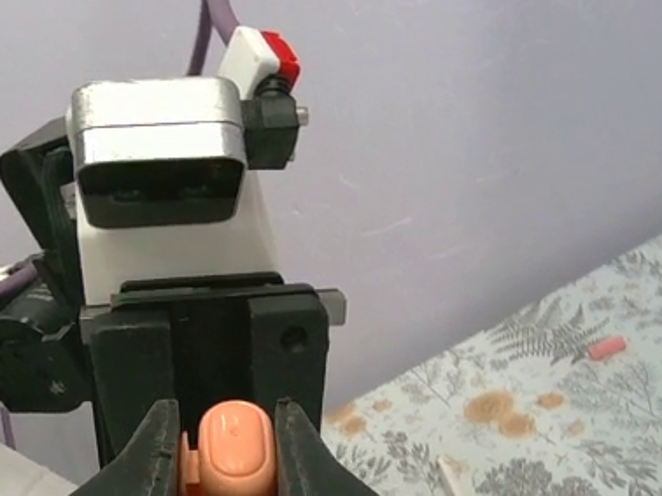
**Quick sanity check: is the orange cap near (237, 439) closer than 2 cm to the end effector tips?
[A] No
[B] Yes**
[A] No

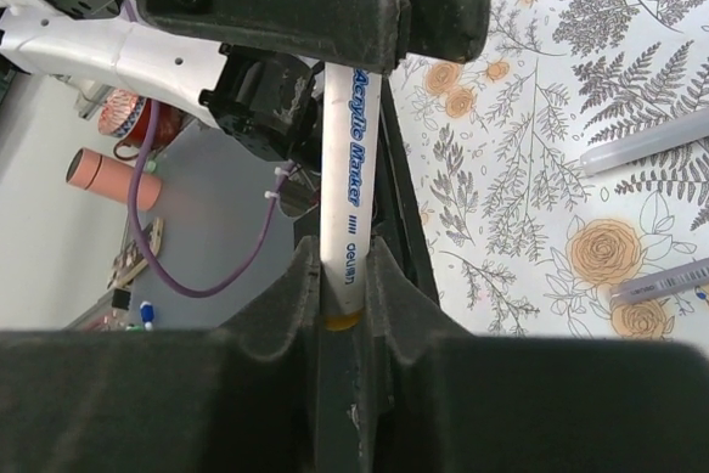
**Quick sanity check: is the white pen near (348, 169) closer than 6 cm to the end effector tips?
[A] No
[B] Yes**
[B] Yes

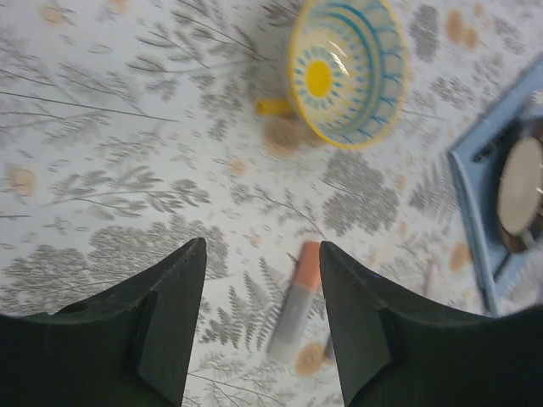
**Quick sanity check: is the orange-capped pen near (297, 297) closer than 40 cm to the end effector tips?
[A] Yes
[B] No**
[A] Yes

